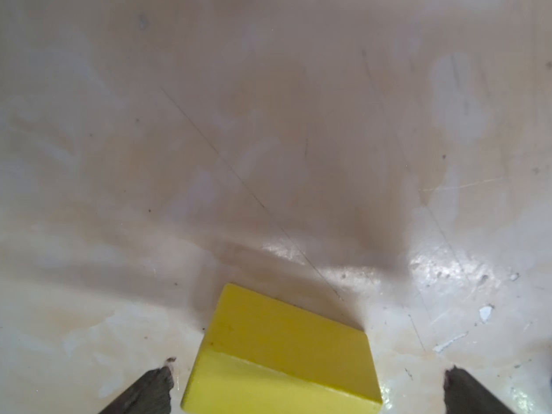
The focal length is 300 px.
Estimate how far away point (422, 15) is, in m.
0.076
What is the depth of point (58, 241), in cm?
10.3
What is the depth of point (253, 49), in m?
0.080
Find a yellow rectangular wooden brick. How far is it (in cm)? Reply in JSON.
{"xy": [282, 377], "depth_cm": 8.7}
